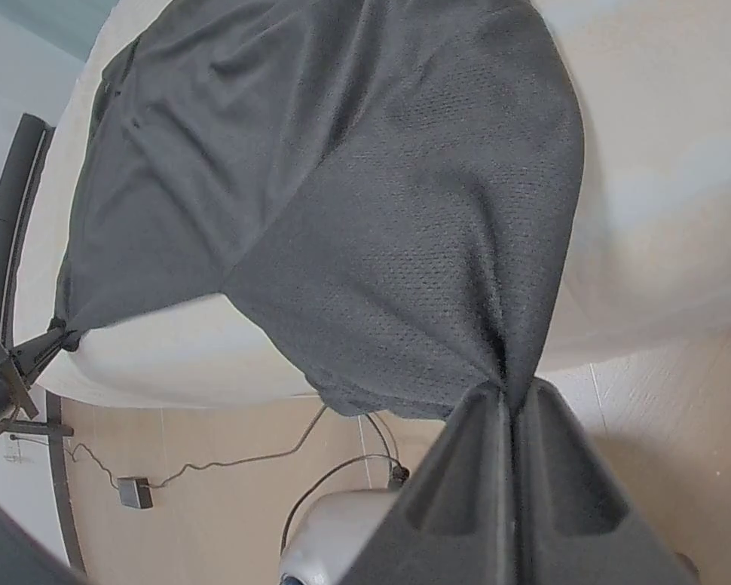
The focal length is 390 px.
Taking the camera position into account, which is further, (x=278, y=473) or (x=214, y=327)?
(x=278, y=473)

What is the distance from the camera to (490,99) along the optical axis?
113mm

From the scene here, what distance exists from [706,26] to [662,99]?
0.107 ft

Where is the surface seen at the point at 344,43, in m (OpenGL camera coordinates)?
(-0.018, 0.123, -0.177)

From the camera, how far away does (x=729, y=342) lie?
341 millimetres

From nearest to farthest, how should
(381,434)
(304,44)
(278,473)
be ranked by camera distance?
1. (304,44)
2. (381,434)
3. (278,473)

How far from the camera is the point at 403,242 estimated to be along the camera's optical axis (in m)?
0.131

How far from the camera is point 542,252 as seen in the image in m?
0.101

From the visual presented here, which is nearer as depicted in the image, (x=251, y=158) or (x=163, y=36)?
(x=251, y=158)

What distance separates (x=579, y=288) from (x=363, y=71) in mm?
130

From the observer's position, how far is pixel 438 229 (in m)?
0.121

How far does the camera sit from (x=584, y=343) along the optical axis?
0.149 m

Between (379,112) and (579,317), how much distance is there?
0.111 metres

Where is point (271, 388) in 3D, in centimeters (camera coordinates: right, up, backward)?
(-5.9, -6.0, -25.7)

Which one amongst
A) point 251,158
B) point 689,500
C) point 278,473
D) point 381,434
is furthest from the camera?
point 278,473

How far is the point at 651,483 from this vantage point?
1.317ft

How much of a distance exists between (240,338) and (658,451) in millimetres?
484

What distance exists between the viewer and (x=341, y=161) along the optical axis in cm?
15.5

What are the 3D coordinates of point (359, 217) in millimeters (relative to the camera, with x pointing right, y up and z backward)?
(-3, 27, -147)

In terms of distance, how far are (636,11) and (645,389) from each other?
0.471m

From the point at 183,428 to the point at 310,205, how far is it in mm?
1137

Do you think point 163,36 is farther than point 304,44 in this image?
Yes

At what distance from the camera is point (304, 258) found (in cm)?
16.6
